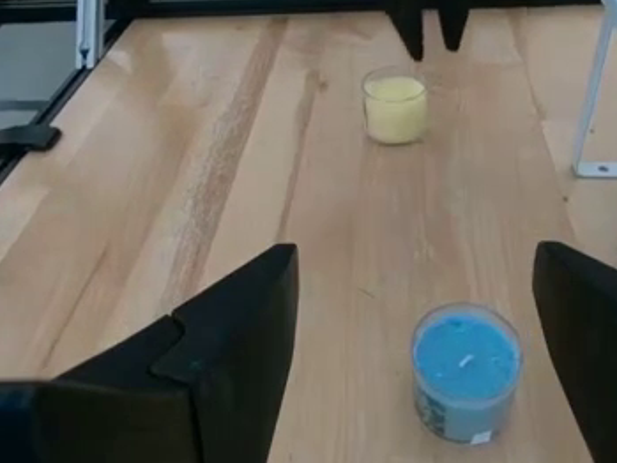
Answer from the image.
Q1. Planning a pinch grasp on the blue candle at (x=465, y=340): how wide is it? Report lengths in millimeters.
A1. 46 millimeters

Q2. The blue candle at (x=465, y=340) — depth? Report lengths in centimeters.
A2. 27.1 centimeters

